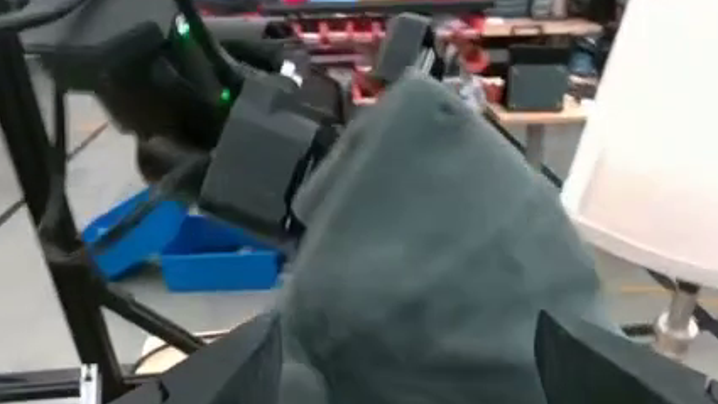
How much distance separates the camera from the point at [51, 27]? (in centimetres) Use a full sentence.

Measured from the camera, the point at [51, 27] is 22.2 centimetres away.

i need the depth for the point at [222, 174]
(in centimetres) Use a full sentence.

From the look of it, the point at [222, 174] is 20.5 centimetres from the camera.

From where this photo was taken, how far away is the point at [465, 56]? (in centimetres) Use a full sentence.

The distance from the camera to the point at [465, 56] is 224.2 centimetres.

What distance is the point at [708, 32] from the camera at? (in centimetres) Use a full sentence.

The distance between the camera and the point at [708, 32] comes out to 38.0 centimetres.

